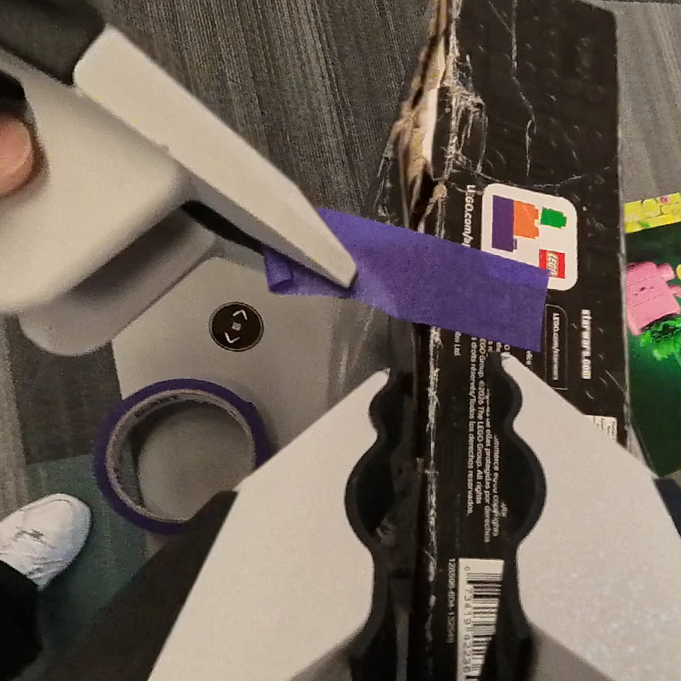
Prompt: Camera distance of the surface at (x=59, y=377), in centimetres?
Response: Roughly 108.3 centimetres.

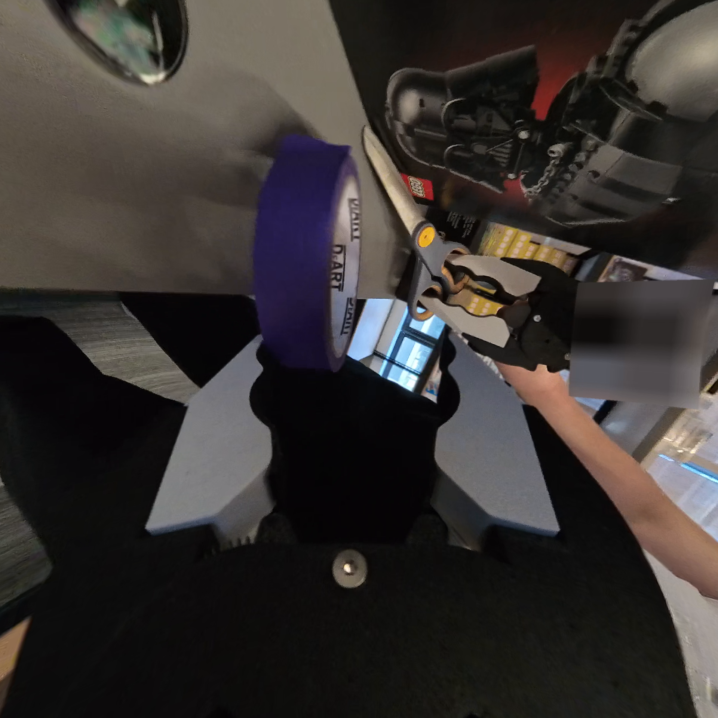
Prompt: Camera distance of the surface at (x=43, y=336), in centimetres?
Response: Roughly 46.2 centimetres.

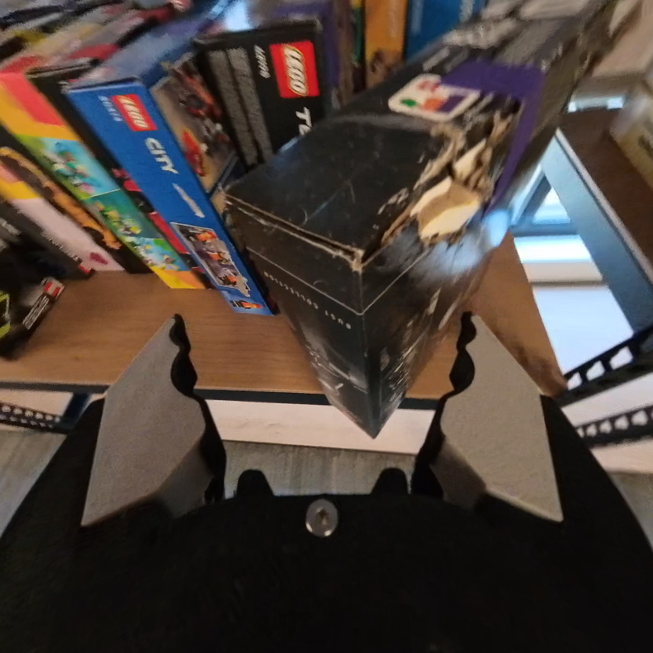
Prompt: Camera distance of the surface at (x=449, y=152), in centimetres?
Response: Roughly 9.5 centimetres.

